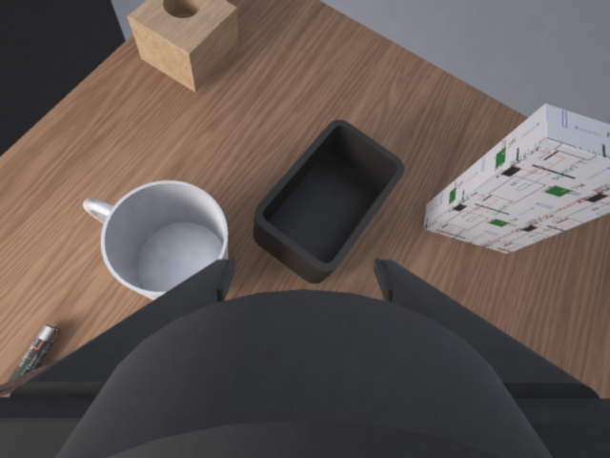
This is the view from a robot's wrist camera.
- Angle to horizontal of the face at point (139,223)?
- 88°
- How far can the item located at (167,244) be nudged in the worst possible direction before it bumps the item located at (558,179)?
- 22.2 centimetres
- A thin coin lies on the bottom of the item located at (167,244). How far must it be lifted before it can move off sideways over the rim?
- 8.5 centimetres
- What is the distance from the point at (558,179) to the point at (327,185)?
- 22.1 centimetres
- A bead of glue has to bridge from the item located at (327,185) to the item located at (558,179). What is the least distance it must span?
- 5.3 centimetres
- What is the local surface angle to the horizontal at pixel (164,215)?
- 88°
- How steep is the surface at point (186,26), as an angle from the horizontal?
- 0°
